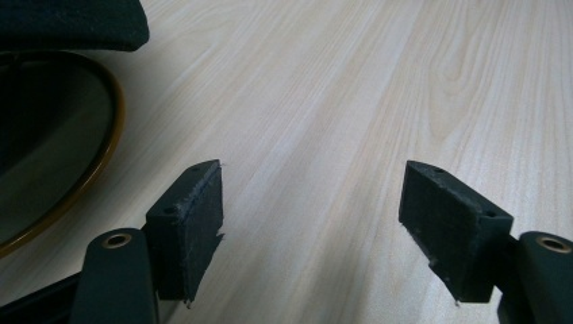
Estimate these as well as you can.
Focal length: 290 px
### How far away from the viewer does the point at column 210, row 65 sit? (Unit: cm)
roughly 19.8 cm

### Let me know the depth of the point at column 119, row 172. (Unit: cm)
roughly 15.4 cm

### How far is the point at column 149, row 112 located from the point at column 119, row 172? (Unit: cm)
roughly 4.2 cm

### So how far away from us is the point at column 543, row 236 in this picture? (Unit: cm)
roughly 6.5 cm

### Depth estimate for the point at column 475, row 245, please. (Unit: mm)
roughly 68 mm

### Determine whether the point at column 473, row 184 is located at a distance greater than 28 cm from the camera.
no

